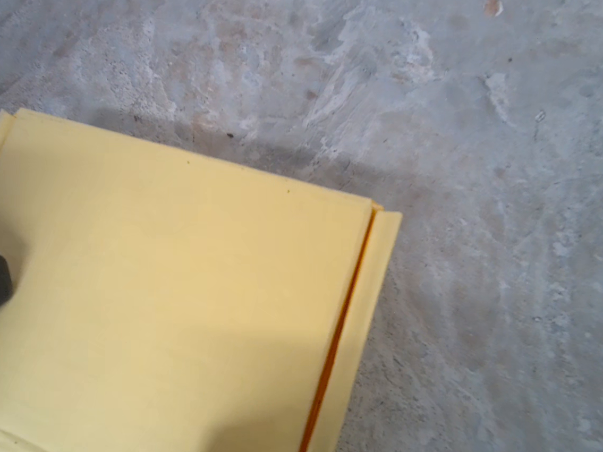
In camera coordinates, the point at [214, 450] has a depth of 9.2 centimeters.
In camera coordinates, the point at [59, 42] has a depth of 21.0 centimeters.
From the lens, the point at [92, 162] is about 13.0 centimeters away.
Comparing how far the point at [520, 129] and the point at [294, 199] are from the camera, the farther is the point at [520, 129].
The image puts the point at [543, 61] at a depth of 17.2 centimeters.
The distance from the camera to the point at [477, 62] is 17.5 centimeters.
The estimated distance from the point at [294, 199] to the point at [214, 450] is 7.3 centimeters.
